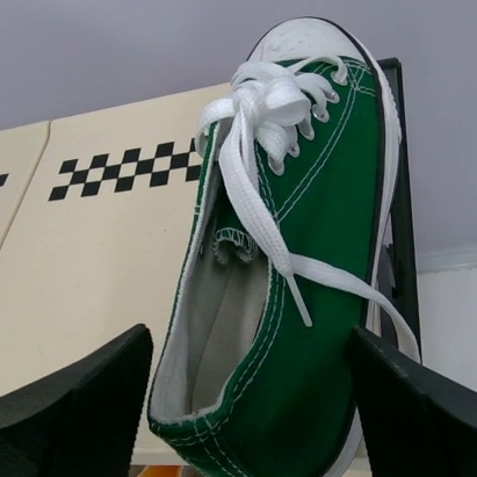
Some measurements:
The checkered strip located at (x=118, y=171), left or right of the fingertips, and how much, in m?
left by 0.087 m
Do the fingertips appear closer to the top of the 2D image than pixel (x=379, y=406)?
yes
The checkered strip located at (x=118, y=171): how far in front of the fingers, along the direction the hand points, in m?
0.159 m
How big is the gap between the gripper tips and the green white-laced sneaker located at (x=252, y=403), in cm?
3.4 cm
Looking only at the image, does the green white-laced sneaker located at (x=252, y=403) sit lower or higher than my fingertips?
lower
